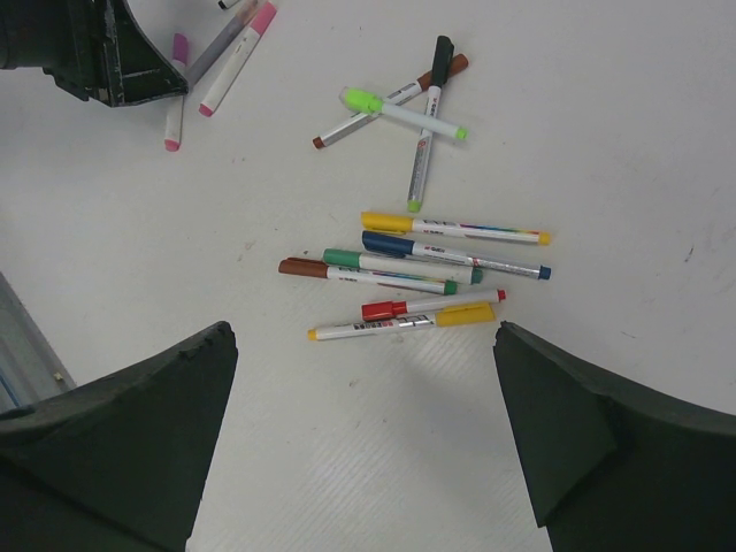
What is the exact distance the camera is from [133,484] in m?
0.085

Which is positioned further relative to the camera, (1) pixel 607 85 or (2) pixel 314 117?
(2) pixel 314 117

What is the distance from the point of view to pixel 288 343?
1.177 ft

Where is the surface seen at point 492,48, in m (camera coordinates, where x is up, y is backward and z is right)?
(0.188, -0.363, 0.101)

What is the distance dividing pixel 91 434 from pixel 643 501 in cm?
8.9

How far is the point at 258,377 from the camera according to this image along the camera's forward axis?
0.359m

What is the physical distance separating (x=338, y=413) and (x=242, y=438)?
0.083m

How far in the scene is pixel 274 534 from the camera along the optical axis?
33.3cm

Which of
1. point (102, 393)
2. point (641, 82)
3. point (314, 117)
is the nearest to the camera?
point (102, 393)

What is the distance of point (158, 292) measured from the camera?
39.9 centimetres

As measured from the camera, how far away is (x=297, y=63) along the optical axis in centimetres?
40.8

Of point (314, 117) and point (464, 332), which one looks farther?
point (314, 117)

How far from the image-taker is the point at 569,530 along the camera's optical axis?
9.5cm

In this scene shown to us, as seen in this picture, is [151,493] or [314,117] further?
[314,117]

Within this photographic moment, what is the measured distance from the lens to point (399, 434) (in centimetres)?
32.4

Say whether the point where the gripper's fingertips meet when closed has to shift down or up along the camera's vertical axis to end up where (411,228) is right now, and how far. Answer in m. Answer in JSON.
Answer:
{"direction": "up", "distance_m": 0.057}

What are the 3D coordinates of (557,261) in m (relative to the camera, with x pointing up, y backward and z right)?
(0.013, -0.319, 0.134)

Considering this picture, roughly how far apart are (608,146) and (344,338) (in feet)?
0.798

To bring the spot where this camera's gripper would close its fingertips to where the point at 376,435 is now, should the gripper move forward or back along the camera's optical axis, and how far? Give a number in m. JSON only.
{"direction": "forward", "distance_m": 0.178}

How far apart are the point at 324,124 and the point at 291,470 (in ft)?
0.935

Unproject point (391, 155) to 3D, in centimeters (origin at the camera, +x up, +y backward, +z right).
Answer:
(10.1, -36.7, 1.8)

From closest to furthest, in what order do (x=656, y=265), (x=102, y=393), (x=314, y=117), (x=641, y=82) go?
(x=102, y=393) → (x=656, y=265) → (x=641, y=82) → (x=314, y=117)

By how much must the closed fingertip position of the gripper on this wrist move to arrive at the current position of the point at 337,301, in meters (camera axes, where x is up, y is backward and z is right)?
(0.000, -0.206, -0.024)

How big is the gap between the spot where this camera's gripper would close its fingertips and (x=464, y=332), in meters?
0.191

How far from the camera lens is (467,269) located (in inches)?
12.75

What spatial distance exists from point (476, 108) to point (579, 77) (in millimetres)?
79

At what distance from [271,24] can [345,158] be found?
0.166m
